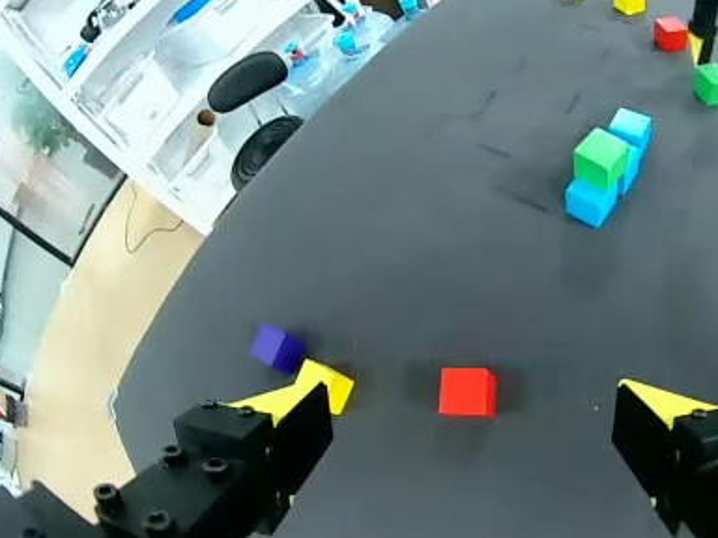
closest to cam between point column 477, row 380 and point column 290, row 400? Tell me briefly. I'd say point column 290, row 400.
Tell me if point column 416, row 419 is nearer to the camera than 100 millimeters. No
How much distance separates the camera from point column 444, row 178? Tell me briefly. Roughly 344 millimeters.
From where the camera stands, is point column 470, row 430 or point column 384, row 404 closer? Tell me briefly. I'd say point column 470, row 430.
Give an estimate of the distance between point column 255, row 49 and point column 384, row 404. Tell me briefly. Estimated: 1692 millimeters.
